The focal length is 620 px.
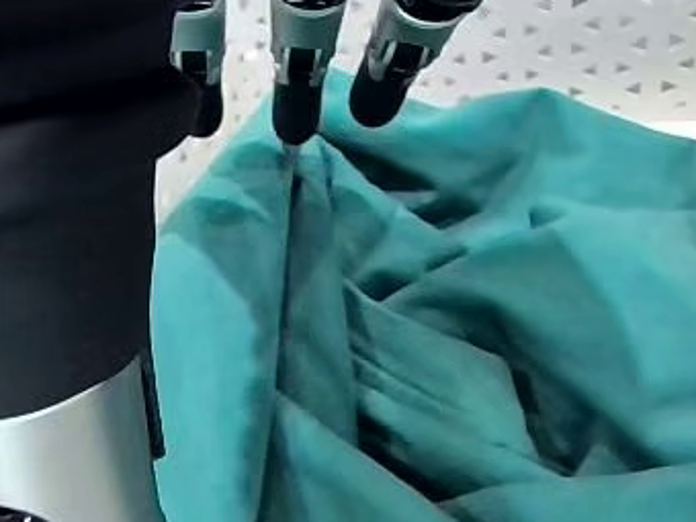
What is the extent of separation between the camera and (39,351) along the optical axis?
0.182 ft

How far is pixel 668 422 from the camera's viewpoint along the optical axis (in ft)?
0.567

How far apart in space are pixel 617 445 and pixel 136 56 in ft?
0.542

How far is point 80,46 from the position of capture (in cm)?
4.7

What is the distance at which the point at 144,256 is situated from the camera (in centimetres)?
6.2

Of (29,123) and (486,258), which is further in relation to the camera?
(486,258)

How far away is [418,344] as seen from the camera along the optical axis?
183 millimetres

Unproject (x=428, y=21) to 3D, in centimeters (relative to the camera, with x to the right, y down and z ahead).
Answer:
(1.5, -4.7, 12.7)

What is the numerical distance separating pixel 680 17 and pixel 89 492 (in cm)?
23.8

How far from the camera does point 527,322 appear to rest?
0.188 m

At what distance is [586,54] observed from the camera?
0.242 m

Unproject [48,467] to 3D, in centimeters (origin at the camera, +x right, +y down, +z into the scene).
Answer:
(-3.1, 2.2, 6.0)

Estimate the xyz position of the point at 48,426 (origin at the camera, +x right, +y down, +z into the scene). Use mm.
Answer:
(-31, 17, 59)

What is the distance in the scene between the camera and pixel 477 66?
24.9cm

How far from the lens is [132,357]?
6.4 centimetres

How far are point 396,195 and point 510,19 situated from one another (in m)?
0.074

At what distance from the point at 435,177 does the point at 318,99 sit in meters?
0.083

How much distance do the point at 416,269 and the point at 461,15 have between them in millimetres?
92

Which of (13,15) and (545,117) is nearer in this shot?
(13,15)

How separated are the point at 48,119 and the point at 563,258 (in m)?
0.167
